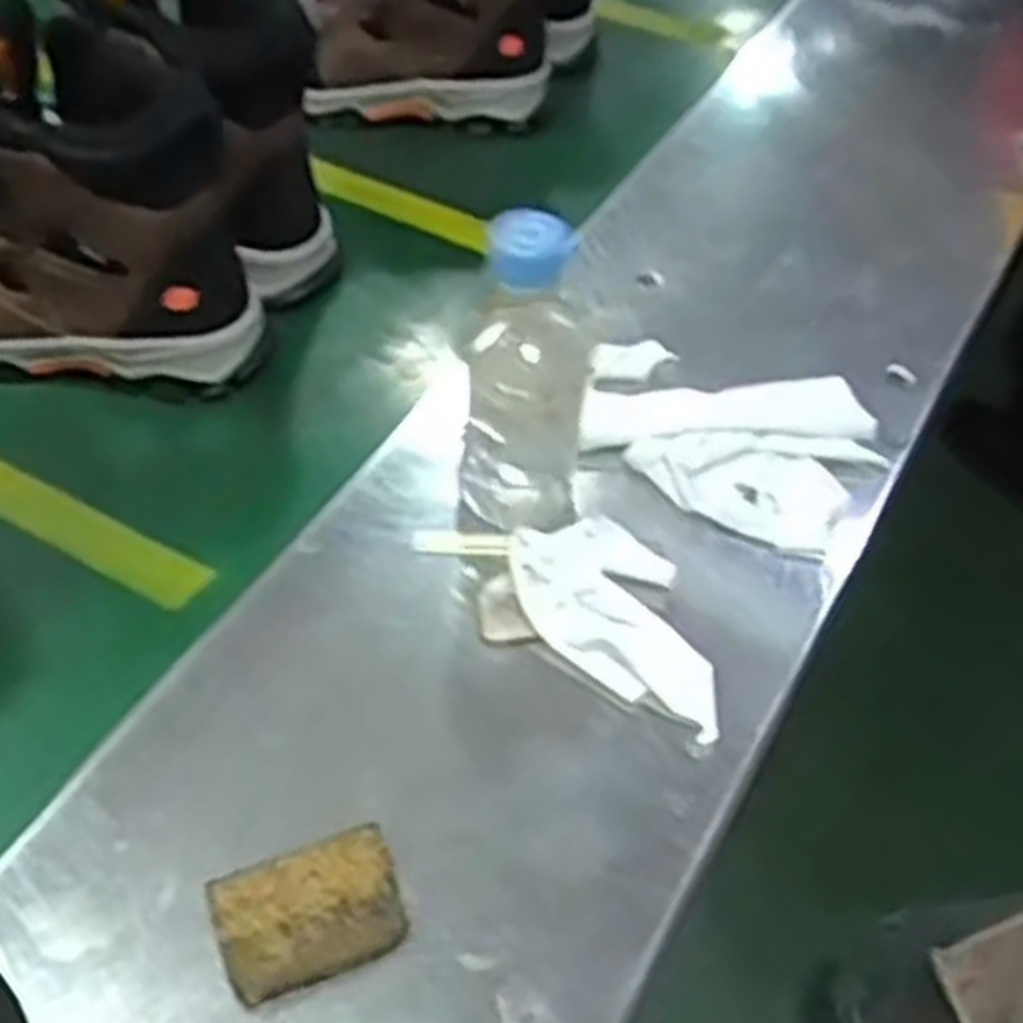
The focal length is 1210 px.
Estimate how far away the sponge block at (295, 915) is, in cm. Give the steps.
Endpoints: (219, 947), (397, 882)
Physical span ~ 7.2 cm
Span in pixels = sqrt((397 - 219)**2 + (947 - 882)**2) = 189 px
Depth = focal length * physical span / span in pixels = 1210 * 7.2 / 189 = 46.1 cm
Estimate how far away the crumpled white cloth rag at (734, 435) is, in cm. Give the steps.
Endpoints: (584, 408), (889, 467)
Physical span ~ 16.3 cm
Span in pixels = sqrt((889 - 584)**2 + (467 - 408)**2) = 311 px
Depth = focal length * physical span / span in pixels = 1210 * 16.3 / 311 = 63.4 cm
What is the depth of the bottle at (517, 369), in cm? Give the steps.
Endpoints: (541, 209), (512, 532)
Physical span ~ 14.6 cm
Span in pixels = sqrt((541 - 512)**2 + (532 - 209)**2) = 324 px
Depth = focal length * physical span / span in pixels = 1210 * 14.6 / 324 = 54.5 cm
